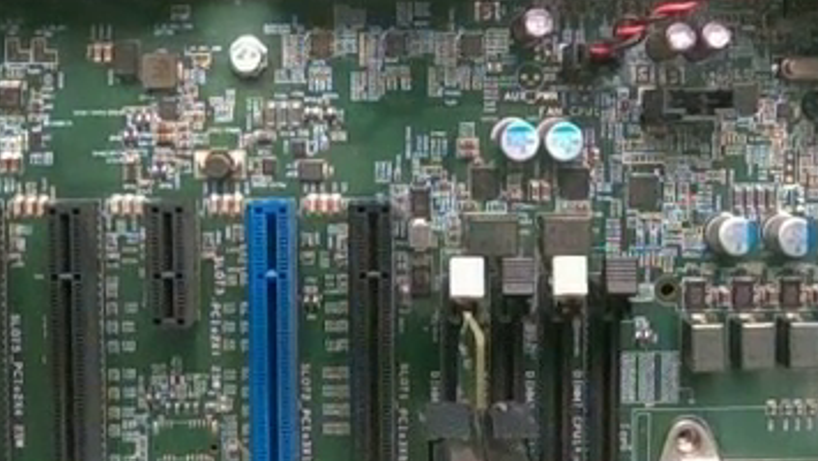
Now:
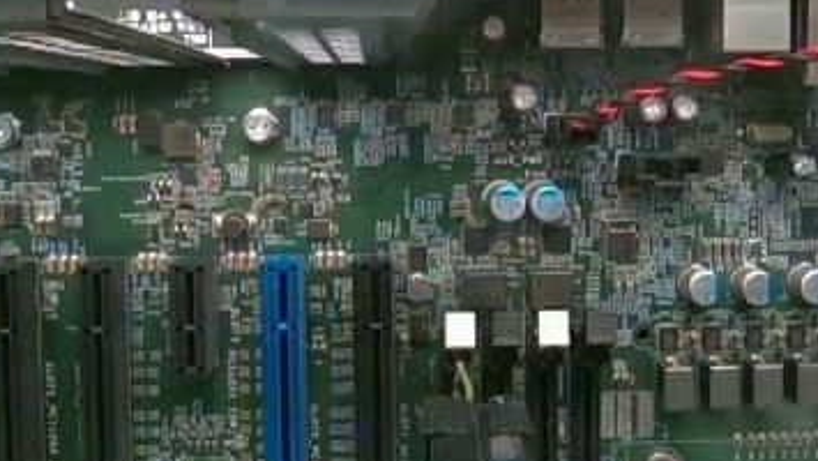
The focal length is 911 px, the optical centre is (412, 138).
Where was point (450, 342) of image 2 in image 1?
[455, 291]
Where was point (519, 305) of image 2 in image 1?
[531, 253]
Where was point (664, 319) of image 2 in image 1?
[691, 272]
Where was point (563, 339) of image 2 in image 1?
[580, 289]
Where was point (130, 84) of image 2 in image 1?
[106, 9]
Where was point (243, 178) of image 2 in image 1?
[228, 113]
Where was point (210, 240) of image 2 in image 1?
[192, 181]
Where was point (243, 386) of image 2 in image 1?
[227, 342]
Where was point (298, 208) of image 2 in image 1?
[289, 147]
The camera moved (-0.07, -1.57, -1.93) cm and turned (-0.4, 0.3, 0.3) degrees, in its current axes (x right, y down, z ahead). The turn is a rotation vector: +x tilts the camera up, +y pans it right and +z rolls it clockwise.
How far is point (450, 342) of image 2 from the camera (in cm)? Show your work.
Match in image 1: (455, 291)
Lens distortion: small
Corrected for the turn = (455, 291) rotated by (0.4, -0.3, -0.3) degrees = (451, 284)
Disparity in y = 284 − 342 = -58 px
Pixels from centre = 284 − 138 = 146 px
Depth = (focal length × move down − pixels from centre × move ahead) / disparity = (911 × (-1.57) − 146 × (-1.93)) / (-58) = (-1430.27 − (-281.78)) / (-58) = -1148.49 / (-58) = 19.8 cm
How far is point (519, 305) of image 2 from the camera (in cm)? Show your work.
Match in image 1: (531, 253)
Lens distortion: small
Corrected for the turn = (531, 253) rotated by (0.4, -0.3, -0.3) degrees = (527, 246)
Disparity in y = 246 − 305 = -59 px
Pixels from centre = 246 − 138 = 108 px
Depth = (focal length × move down − pixels from centre × move ahead) / disparity = (911 × (-1.57) − 108 × (-1.93)) / (-59) = (-1430.27 − (-208.44)) / (-59) = -1221.83 / (-59) = 20.7 cm
